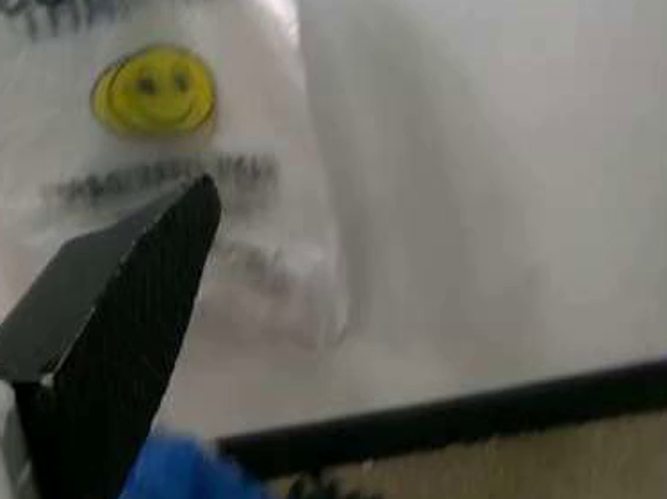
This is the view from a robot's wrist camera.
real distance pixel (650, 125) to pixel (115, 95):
0.504 m
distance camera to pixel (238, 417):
0.688 m
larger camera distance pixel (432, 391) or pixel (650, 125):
Pixel (432, 391)
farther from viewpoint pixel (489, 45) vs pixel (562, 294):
Pixel (562, 294)
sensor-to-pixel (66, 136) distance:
0.538 m
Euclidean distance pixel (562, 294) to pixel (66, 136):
0.502 m
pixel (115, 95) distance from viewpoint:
0.530 m
